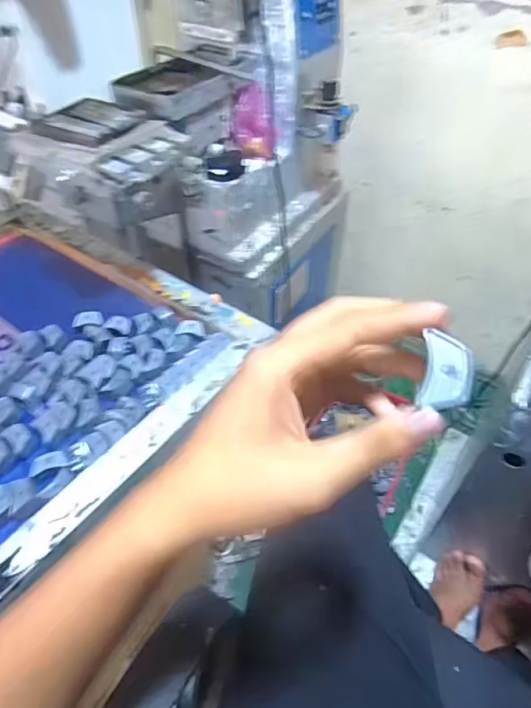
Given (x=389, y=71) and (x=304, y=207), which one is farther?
(x=389, y=71)

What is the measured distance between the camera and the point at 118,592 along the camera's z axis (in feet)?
0.728

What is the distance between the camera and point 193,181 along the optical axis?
0.654 meters

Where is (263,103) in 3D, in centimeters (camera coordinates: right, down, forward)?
(-0.3, -36.3, 67.0)

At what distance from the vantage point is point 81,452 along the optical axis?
497 mm

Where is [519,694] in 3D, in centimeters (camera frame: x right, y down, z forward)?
(26.4, 35.5, 48.2)

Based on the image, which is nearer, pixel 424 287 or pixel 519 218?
pixel 519 218

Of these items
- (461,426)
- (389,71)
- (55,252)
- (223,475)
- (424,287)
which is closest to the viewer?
(223,475)

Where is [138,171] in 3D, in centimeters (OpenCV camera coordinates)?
(-14.6, -20.8, 52.8)

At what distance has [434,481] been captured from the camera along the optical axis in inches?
43.22

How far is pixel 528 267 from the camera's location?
111.1 cm

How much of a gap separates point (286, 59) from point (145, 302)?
1.337ft

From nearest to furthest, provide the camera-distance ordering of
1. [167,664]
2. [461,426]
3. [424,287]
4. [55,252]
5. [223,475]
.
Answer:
[223,475] < [167,664] < [55,252] < [461,426] < [424,287]

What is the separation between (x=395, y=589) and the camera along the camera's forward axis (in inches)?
20.89

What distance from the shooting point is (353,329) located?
0.695ft

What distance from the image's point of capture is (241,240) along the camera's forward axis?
2.423 feet

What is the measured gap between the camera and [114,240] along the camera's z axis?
74.0cm

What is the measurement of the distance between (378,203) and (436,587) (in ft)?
3.022

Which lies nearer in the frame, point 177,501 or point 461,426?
point 177,501

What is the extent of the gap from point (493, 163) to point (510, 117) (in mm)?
102

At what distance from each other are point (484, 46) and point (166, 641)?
110.8 cm

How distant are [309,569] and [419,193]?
3.309 ft

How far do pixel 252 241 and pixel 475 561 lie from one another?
69.1cm
